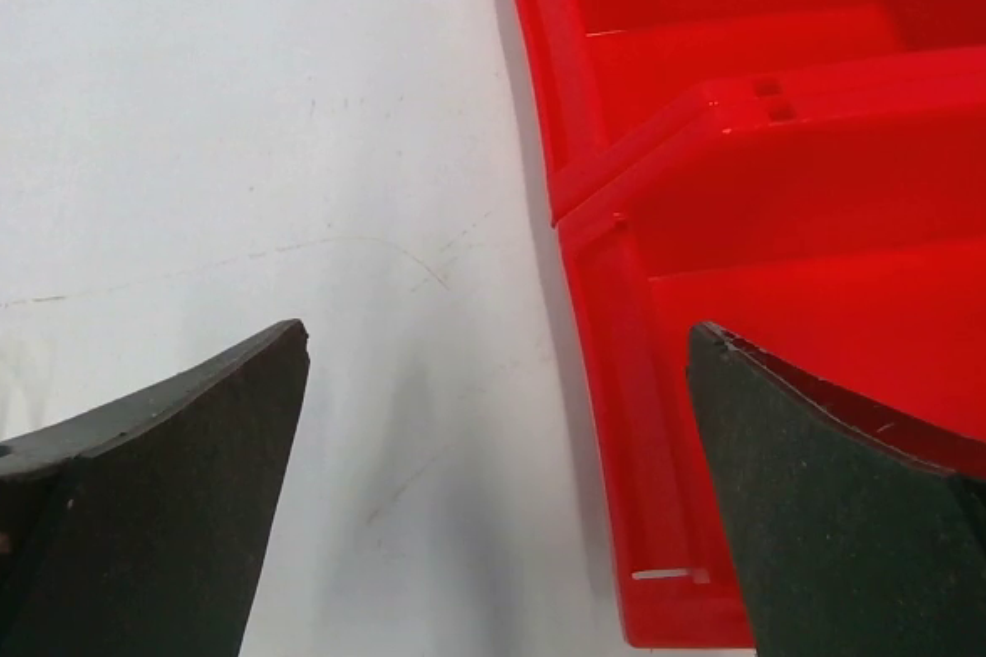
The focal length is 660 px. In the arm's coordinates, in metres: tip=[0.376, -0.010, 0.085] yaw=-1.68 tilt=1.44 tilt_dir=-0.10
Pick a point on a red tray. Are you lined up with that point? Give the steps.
Red tray: pixel (829, 223)
Where the gripper would land if lowered straight down: (511, 430)
Error right in the picture ≈ 0.105 m
Error up in the picture ≈ 0.057 m
Picture right, in the arm's axes = (cos(yaw), sin(yaw)) = (cos(-1.68), sin(-1.68)) = (-0.109, -0.994)
Picture up, in the arm's axes = (-sin(yaw), cos(yaw)) = (0.994, -0.109)
Move = error right * picture right + error up * picture up = 0.105 * (-0.109, -0.994) + 0.057 * (0.994, -0.109) = (0.045, -0.111) m
Target = tip + move = (0.376, -0.010) + (0.045, -0.111) = (0.421, -0.121) m
Length of the move = sqrt(0.045^2 + (-0.111)^2) = 0.120 m
Lined up (within 0.02 m)? 0.120 >= 0.02, so no
